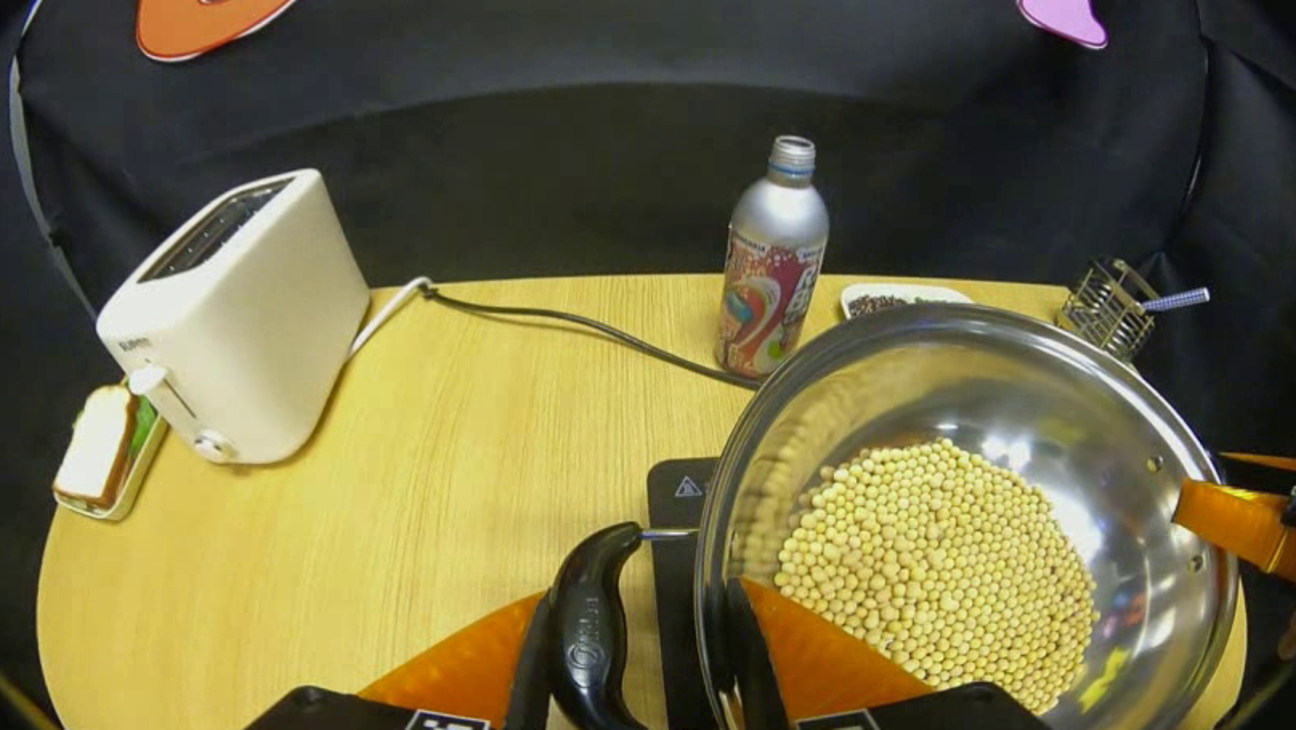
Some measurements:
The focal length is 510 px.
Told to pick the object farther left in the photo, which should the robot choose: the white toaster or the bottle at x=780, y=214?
The white toaster.
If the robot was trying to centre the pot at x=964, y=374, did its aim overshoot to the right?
No.
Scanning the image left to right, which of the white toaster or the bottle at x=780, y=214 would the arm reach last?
The bottle.
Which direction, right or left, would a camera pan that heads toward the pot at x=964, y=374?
Right.
